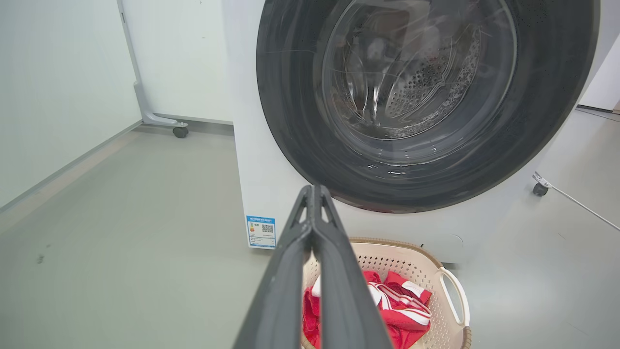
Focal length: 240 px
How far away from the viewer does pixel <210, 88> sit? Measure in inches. About 41.3 inches
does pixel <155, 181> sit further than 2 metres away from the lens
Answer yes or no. No
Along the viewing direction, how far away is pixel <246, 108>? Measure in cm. About 41.5 centimetres
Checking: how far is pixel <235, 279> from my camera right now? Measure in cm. About 58.7 centimetres
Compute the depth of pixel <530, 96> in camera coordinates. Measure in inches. About 14.4 inches
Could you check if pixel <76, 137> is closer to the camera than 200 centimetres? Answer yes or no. Yes
